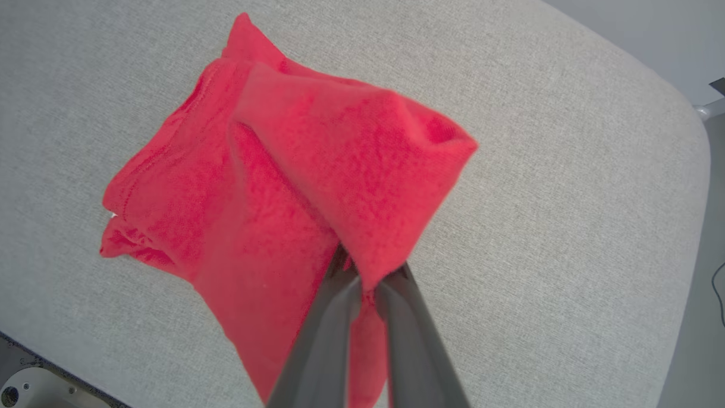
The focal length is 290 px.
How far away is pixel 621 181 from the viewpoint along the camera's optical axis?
270 mm

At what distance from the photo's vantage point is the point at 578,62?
28.9cm

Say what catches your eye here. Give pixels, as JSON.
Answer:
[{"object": "garment", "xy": [286, 189]}]

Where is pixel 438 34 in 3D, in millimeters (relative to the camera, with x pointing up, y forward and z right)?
(153, 263, 68)

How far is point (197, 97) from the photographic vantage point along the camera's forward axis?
200 mm

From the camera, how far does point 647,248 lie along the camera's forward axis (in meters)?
0.263

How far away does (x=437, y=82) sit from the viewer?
253mm

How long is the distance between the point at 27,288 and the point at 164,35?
222 mm

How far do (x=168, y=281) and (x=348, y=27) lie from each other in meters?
0.249

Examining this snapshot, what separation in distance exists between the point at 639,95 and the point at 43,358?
0.588 metres

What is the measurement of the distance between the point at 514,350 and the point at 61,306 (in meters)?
0.351

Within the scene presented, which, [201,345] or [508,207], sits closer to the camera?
[201,345]

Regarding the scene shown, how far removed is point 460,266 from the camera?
23.2 cm

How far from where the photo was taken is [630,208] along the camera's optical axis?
26.6 cm

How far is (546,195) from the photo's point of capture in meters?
0.252

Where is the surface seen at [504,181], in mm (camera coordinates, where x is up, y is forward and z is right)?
(19, 248, 119)

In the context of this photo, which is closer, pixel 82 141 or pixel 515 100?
pixel 82 141
